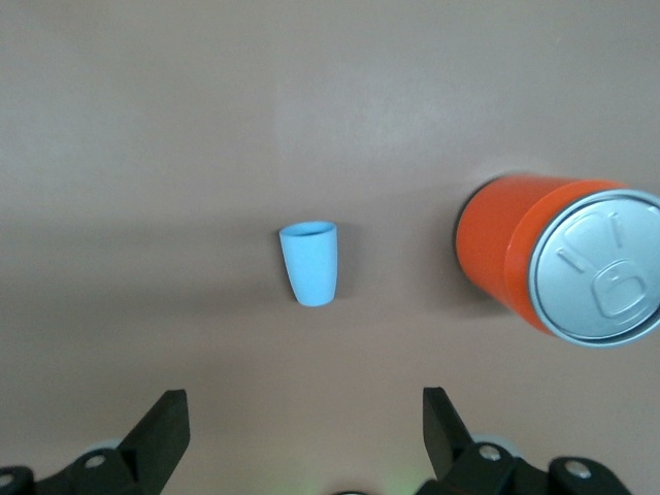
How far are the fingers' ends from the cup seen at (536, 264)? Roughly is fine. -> 0.32 m
